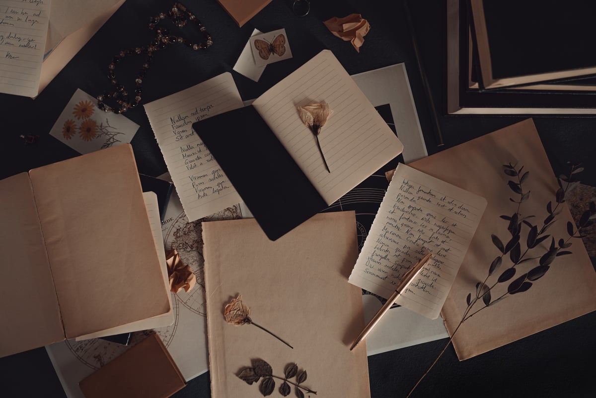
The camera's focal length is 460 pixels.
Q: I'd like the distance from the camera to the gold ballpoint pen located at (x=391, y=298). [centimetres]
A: 50.1 centimetres
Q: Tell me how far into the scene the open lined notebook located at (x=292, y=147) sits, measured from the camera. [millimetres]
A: 507 millimetres
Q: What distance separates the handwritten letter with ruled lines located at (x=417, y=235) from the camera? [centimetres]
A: 51.8 centimetres
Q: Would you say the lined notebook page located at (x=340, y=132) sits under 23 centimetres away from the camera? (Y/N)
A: N
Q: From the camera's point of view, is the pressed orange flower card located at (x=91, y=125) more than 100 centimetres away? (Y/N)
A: N
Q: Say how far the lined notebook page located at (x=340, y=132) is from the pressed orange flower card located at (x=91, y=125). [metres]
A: 0.281 metres
